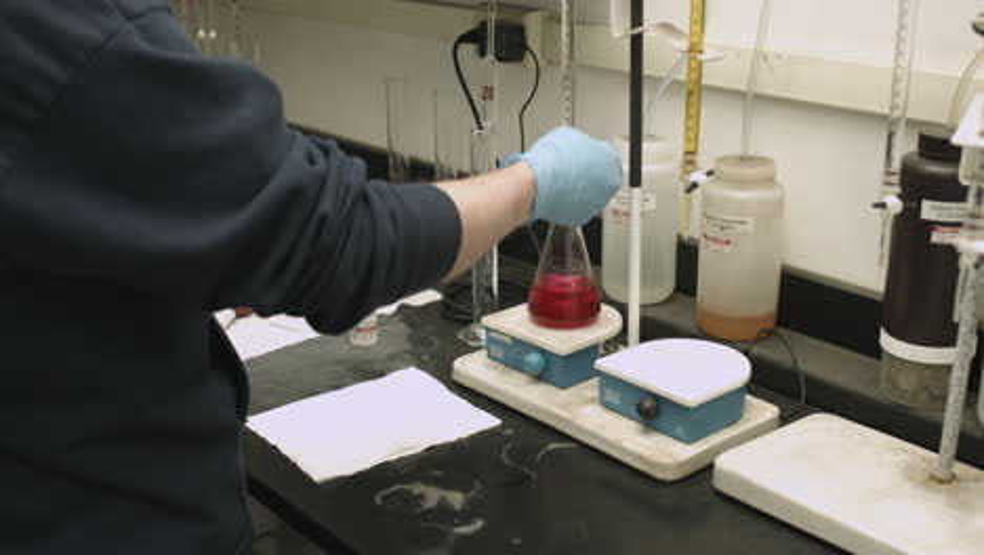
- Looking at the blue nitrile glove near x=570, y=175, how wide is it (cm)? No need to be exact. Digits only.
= 10
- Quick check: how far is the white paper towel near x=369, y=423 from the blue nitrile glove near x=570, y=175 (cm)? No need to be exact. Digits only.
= 39
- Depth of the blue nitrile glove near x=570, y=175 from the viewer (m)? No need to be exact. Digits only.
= 1.76
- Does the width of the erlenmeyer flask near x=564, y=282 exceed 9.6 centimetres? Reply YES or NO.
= NO
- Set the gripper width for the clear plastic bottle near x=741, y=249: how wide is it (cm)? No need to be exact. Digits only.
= 10
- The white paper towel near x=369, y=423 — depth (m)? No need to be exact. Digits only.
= 1.90
